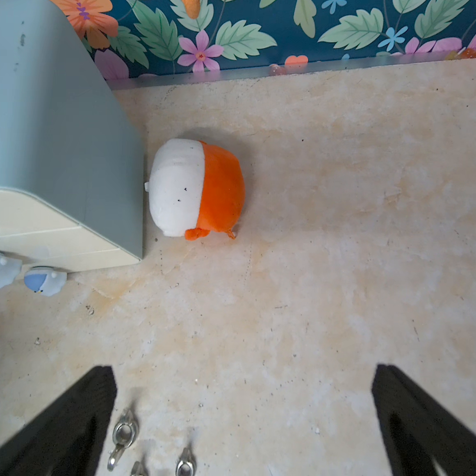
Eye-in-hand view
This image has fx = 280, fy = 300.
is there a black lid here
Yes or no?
no

